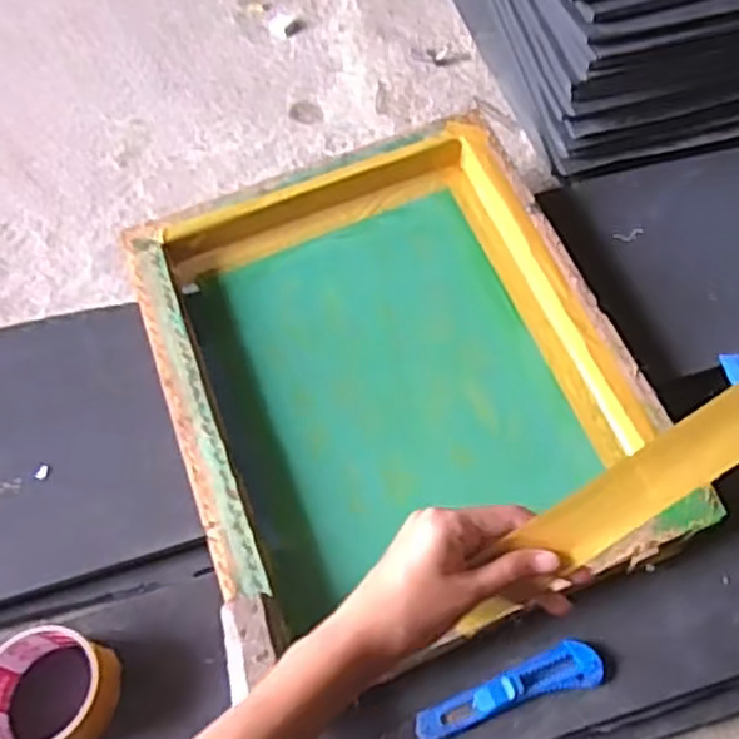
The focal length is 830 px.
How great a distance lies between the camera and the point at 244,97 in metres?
1.031

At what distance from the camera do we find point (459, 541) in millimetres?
419

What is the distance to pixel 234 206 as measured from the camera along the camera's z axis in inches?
31.99

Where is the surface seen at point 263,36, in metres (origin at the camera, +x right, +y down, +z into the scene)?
(-0.133, -0.428, 1.090)

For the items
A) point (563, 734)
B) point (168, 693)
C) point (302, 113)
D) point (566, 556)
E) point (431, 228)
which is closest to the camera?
point (566, 556)

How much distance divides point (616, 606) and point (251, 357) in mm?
366

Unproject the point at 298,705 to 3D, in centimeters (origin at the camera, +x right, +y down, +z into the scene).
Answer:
(-3.0, 14.8, 37.7)

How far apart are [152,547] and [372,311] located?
26.4 cm

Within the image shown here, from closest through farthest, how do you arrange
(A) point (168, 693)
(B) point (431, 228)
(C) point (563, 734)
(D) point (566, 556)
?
(D) point (566, 556) < (C) point (563, 734) < (A) point (168, 693) < (B) point (431, 228)

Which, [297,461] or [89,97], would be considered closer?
[297,461]

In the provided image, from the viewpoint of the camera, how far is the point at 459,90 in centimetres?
99.0

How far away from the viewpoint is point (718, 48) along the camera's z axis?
71.4 centimetres

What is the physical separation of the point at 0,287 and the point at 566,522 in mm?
712

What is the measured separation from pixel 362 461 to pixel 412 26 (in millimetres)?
640

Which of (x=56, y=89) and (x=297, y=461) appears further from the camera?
(x=56, y=89)

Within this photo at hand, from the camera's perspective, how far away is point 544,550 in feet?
1.405

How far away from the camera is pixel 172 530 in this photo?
2.237 ft

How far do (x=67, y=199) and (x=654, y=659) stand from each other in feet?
2.553

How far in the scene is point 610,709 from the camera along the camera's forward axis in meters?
0.578

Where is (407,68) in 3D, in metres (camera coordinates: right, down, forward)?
(0.048, -0.371, 1.020)

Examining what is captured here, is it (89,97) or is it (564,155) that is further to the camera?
(89,97)

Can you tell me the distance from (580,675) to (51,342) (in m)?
0.530

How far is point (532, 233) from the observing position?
2.449 ft
